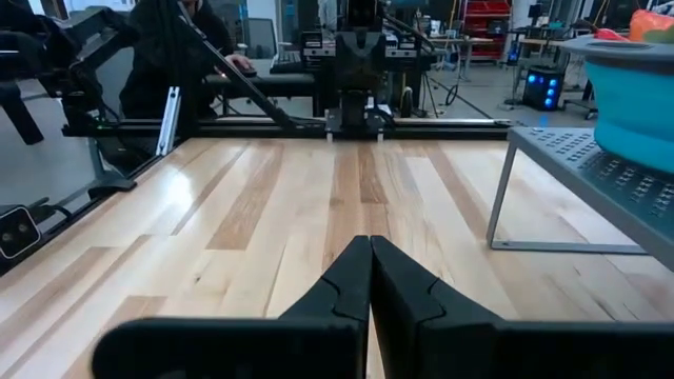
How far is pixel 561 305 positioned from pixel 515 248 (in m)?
0.086

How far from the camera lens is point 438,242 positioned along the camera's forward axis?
0.396m

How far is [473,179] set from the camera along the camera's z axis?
558 millimetres

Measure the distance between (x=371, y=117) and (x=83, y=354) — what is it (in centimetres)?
62.9

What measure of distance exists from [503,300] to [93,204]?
0.526 meters

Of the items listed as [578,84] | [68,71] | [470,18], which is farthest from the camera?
[578,84]

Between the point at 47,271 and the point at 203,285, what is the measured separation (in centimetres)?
16.8

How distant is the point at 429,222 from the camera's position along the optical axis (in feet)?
1.436

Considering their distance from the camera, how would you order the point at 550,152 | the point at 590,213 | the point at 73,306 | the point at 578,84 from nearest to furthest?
the point at 550,152 → the point at 73,306 → the point at 590,213 → the point at 578,84

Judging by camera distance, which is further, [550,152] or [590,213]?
[590,213]

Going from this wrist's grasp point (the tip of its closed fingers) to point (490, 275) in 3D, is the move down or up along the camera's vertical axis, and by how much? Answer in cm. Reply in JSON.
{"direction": "down", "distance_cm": 6.7}

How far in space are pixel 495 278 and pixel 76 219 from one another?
507 millimetres

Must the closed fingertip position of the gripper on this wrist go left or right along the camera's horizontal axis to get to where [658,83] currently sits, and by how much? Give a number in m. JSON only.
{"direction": "right", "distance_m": 0.165}

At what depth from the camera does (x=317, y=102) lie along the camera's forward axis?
1.158 meters

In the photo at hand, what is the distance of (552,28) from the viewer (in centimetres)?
448.0

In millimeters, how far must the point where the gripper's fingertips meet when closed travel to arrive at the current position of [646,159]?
215

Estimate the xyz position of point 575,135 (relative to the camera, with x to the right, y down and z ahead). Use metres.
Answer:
(0.218, -0.051, 0.311)

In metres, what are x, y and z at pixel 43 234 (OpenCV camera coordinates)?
(-0.343, 0.050, 0.395)

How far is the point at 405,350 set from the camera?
66mm

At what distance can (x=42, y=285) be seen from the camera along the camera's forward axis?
327mm

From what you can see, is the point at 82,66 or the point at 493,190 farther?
the point at 82,66

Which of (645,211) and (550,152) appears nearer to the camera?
(645,211)

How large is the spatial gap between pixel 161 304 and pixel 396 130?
1.910 feet

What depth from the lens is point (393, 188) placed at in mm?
524

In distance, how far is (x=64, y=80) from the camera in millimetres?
690

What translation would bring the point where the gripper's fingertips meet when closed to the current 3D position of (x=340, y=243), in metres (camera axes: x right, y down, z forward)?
(-0.007, 0.042, 0.286)

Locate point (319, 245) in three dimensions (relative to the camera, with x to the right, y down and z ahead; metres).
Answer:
(-0.021, 0.062, 0.391)
